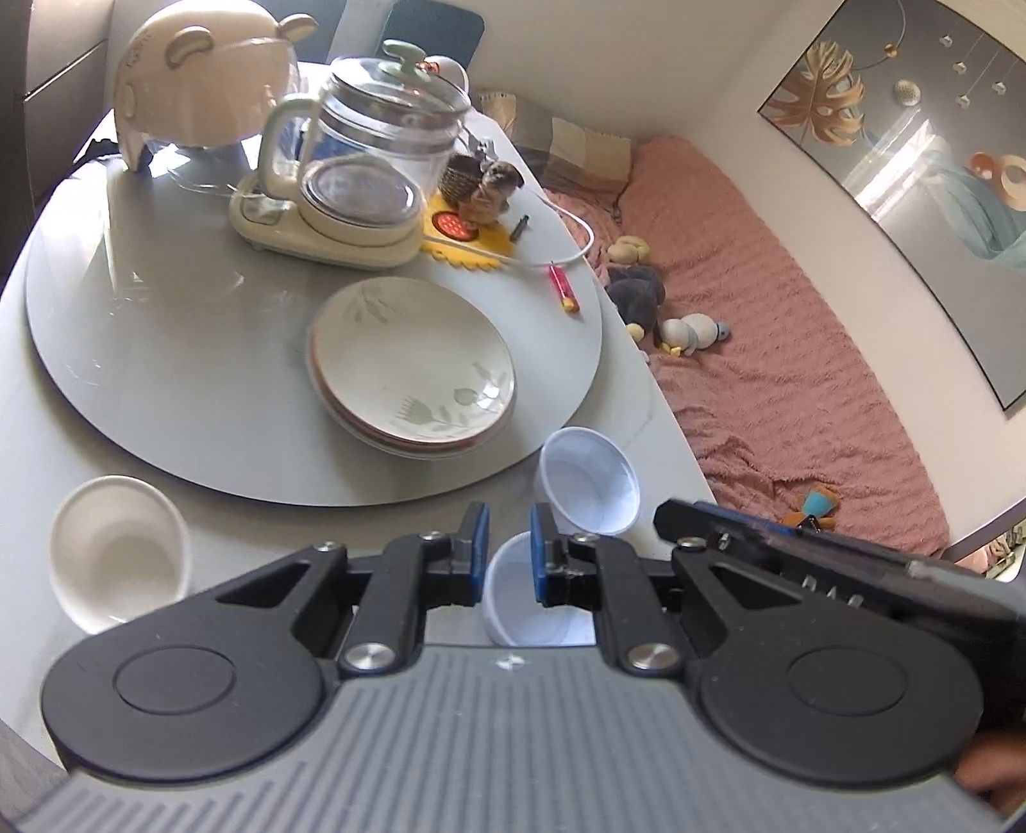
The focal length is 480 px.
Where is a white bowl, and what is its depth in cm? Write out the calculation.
Pixel: (411, 362)
Opposite edges: (323, 306), (500, 421)
Size in pixels = sqrt((500 - 323)^2 + (421 - 306)^2) = 211 px
Real size ≈ 18.7 cm
Depth = focal length * real size / size in pixels = 480 * 18.7 / 211 = 42.5 cm
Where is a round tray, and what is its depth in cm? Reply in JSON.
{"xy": [176, 345], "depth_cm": 36.1}
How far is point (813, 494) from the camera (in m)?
1.21
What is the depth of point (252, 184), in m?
0.47
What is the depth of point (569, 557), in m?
0.11
